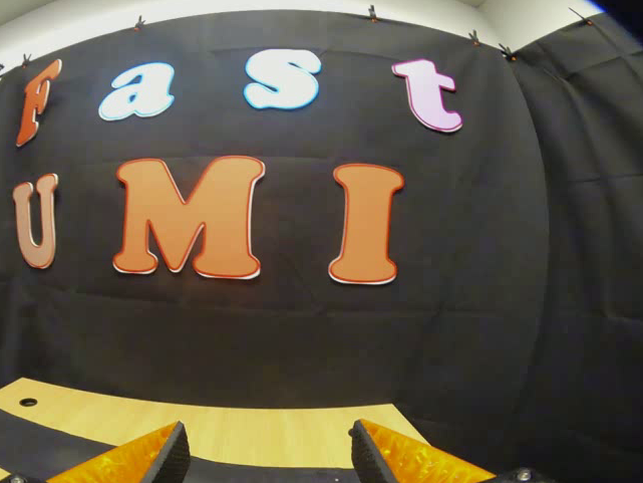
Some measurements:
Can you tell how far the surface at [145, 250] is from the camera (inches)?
27.0 inches

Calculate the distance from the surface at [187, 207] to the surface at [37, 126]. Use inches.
25.7 inches

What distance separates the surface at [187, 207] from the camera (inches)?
27.5 inches

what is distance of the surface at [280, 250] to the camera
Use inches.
28.7 inches

